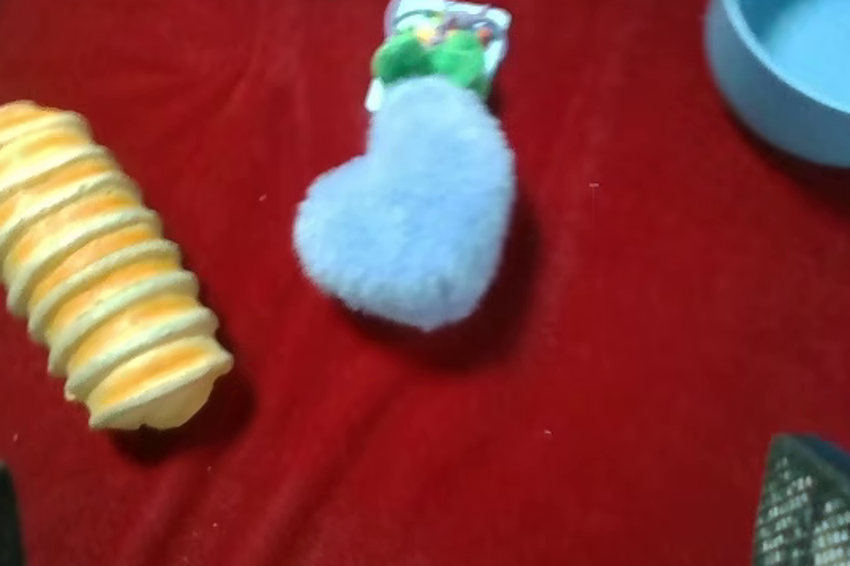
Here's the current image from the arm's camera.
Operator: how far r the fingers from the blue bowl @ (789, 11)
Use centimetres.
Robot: 35.4 centimetres
